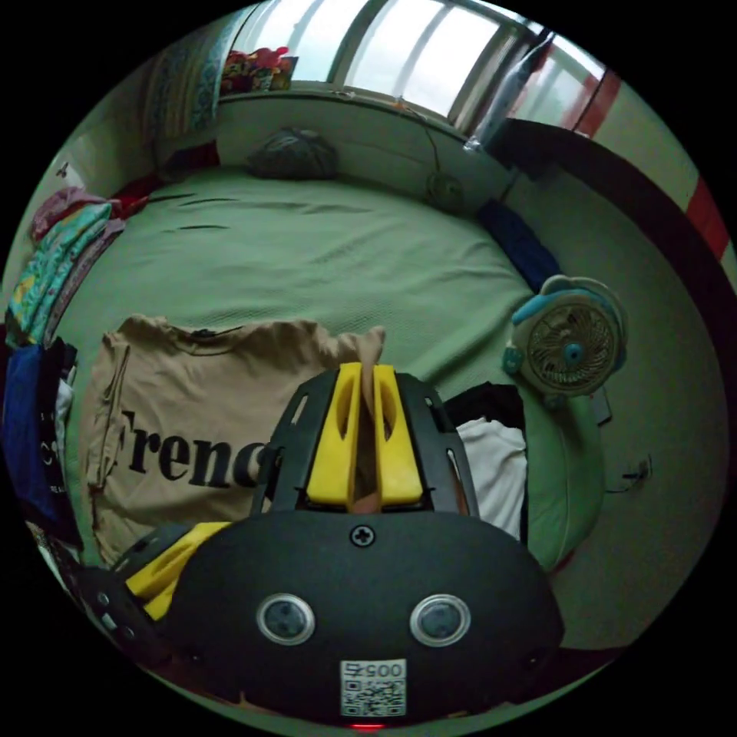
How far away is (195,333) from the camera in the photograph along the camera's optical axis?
0.895ft

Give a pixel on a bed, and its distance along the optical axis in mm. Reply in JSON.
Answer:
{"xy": [307, 238], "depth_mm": 492}

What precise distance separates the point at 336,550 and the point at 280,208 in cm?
82.4

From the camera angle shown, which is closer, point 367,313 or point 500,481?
point 500,481

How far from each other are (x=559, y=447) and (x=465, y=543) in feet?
1.916

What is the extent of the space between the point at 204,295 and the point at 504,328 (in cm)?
70.4

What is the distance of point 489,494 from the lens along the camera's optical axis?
0.273 m

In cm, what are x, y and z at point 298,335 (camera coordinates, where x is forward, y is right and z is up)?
(31.6, -11.2, 6.0)

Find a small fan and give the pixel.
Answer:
(571,345)

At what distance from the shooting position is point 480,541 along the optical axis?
1.67 inches

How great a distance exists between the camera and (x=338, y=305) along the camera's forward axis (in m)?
0.391

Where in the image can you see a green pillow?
(564, 477)

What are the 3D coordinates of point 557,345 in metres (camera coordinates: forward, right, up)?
(0.368, 0.413, 0.065)

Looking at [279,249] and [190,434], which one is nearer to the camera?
[190,434]

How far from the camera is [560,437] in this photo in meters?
0.410

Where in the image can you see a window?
[414,54]

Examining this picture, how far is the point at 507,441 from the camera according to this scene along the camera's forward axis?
312mm

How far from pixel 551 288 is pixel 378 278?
0.382m

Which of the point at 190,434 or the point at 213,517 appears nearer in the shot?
the point at 213,517

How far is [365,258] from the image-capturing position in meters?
0.503

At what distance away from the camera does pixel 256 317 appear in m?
0.334
